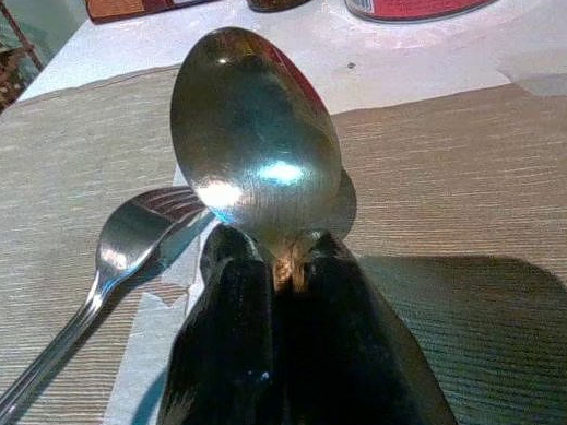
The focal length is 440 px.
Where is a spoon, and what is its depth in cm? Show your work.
Location: (254, 130)
Edge pixels: (181, 66), (326, 210)
Apparent size = sqrt((326 - 181)^2 + (210 - 66)^2) = 204 px
Physical size: about 5.2 cm
Distance = focal length * physical size / apparent size = 440 * 5.2 / 204 = 11.2 cm
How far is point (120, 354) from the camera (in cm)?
13.3
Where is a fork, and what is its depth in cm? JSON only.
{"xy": [134, 233], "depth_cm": 15.4}
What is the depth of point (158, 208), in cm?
16.4
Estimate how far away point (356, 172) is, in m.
0.16
